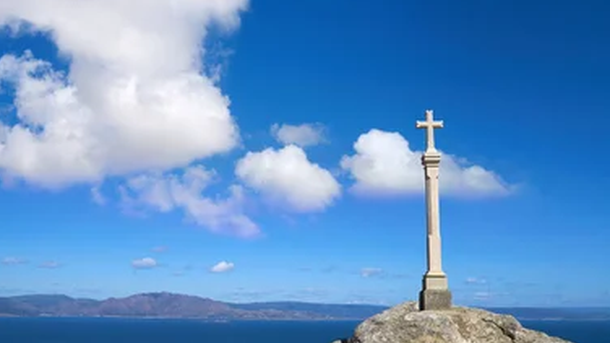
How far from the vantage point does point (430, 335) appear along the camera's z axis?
15.9m

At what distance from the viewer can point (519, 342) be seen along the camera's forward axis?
15921mm

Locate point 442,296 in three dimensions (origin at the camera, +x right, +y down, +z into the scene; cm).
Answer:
(443, 406, 1875)

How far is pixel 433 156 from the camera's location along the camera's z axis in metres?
20.0

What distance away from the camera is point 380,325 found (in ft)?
54.6

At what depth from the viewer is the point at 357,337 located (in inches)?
652

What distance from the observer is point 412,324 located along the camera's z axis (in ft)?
53.5

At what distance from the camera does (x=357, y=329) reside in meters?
16.9

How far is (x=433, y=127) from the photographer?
2066 centimetres

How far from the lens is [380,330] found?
16.4 meters
